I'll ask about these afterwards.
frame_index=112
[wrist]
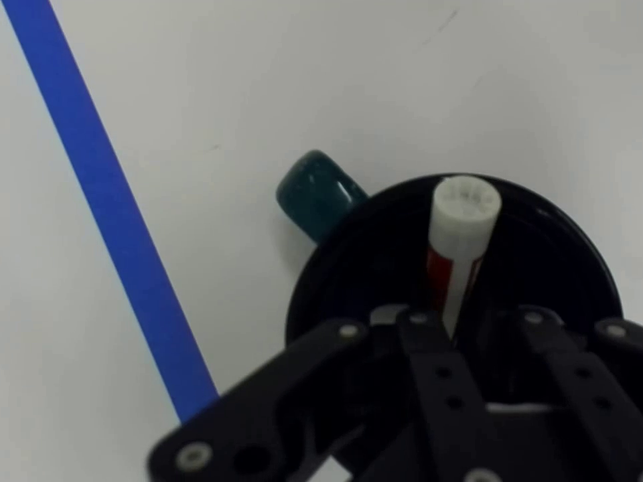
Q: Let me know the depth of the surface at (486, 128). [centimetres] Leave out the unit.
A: 24
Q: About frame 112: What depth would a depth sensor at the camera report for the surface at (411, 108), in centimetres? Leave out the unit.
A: 24
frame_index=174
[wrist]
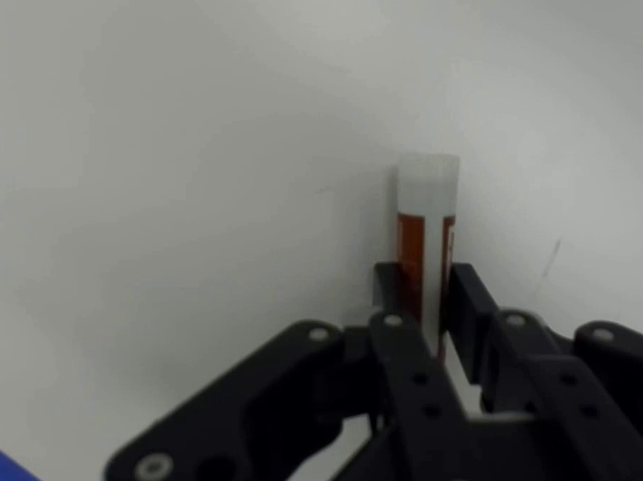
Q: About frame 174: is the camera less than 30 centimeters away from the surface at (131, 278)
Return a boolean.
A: true
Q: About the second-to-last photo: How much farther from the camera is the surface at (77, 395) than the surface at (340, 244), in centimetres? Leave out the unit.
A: 9
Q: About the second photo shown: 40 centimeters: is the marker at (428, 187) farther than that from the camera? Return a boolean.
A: false
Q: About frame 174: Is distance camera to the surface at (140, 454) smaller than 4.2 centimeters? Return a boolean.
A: false
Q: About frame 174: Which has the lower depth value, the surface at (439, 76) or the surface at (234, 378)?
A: surface at (234, 378)
